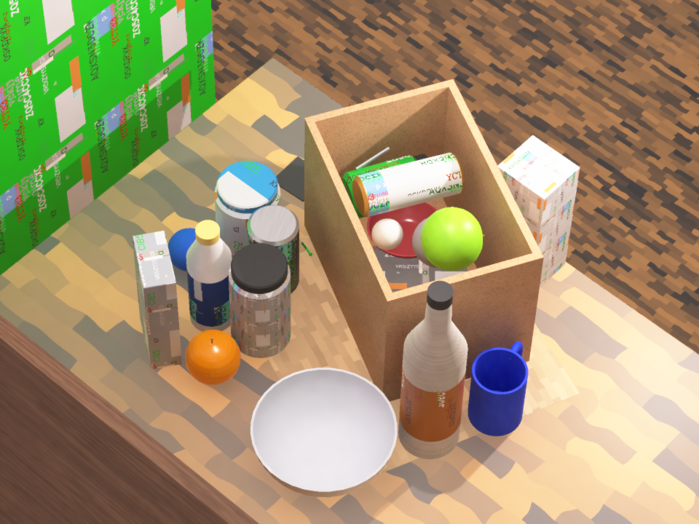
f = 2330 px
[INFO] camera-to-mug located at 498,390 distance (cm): 295
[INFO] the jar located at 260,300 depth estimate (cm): 287
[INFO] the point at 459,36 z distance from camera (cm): 446
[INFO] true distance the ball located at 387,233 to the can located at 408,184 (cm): 7
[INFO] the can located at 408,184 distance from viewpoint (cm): 290
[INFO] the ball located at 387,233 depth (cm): 293
